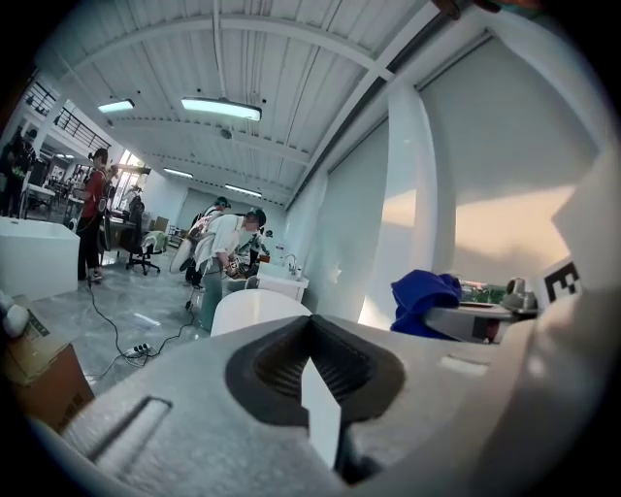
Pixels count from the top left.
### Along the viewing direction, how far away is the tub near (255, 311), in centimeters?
104.9 cm

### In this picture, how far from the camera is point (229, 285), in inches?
104.4 in

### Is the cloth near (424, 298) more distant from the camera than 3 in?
yep

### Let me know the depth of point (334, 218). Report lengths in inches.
69.0 in

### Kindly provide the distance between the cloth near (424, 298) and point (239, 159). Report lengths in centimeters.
398.8 cm

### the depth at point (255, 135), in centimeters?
216.9 cm

